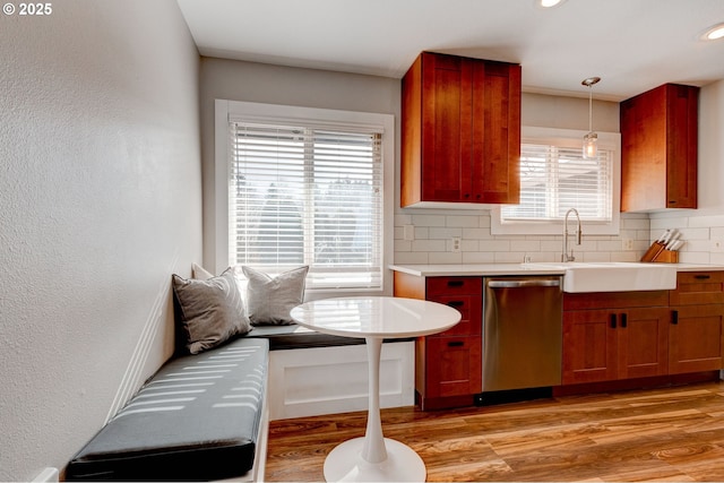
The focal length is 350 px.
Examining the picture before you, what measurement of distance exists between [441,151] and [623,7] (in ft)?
4.12

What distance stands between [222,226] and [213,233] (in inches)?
3.2

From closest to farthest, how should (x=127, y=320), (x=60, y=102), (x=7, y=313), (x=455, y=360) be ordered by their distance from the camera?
(x=7, y=313)
(x=60, y=102)
(x=127, y=320)
(x=455, y=360)

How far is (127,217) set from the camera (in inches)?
52.1

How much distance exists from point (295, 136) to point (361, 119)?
54cm

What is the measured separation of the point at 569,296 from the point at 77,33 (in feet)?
9.55

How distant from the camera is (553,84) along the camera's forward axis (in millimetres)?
3010

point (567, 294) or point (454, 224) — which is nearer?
point (567, 294)

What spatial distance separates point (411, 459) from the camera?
5.69 ft

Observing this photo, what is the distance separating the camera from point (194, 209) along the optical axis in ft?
7.58

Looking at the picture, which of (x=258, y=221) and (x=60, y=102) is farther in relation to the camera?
(x=258, y=221)

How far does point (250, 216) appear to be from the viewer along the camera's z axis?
265cm

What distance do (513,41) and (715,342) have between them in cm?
282

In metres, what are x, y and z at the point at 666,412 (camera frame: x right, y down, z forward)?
(2.00, 1.12, 2.32)

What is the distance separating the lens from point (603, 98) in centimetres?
329

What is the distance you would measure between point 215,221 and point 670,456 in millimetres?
3050

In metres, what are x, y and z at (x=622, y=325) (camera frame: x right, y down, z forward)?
(1.92, 0.62, 2.60)

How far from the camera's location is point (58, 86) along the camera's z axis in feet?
3.07

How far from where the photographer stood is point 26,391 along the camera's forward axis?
0.81m

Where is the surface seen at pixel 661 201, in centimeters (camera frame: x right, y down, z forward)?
(255, -34, 300)

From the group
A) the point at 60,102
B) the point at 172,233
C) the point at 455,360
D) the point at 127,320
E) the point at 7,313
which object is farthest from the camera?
the point at 455,360

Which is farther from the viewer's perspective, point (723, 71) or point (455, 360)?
point (723, 71)

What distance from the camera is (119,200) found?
4.15 feet
